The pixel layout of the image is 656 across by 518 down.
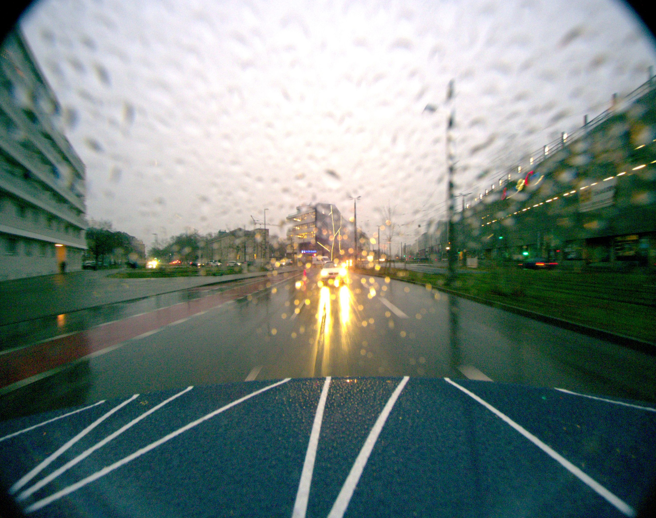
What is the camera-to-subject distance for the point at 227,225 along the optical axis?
1123 inches

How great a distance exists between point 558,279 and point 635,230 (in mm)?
28155

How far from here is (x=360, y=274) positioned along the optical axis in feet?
75.3

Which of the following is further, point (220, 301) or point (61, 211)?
point (61, 211)

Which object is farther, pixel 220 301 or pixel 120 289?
pixel 120 289

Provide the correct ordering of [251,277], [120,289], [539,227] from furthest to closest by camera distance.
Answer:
[539,227] > [251,277] > [120,289]

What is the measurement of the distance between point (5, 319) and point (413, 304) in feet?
43.9

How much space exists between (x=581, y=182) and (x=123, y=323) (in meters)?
67.2

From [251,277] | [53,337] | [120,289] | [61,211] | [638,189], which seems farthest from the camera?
[638,189]

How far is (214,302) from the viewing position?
993 centimetres

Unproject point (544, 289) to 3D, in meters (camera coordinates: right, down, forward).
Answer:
(11.00, 1.43, 11.79)

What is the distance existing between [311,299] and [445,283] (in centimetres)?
842

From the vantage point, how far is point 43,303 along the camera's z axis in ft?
32.1

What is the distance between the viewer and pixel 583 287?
12.4 metres

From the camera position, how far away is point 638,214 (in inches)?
1204

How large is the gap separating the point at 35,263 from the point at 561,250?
77548 millimetres

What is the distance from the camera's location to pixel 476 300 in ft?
26.0

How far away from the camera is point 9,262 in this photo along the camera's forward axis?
18.8 meters

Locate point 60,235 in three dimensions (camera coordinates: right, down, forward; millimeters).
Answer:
(-32809, -3167, 28103)

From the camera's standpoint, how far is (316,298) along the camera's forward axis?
9985mm

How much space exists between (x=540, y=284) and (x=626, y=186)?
34.9 metres

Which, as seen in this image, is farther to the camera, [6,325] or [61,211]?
[61,211]

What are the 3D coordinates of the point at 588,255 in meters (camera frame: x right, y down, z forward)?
(43.97, -1.04, 39.12)
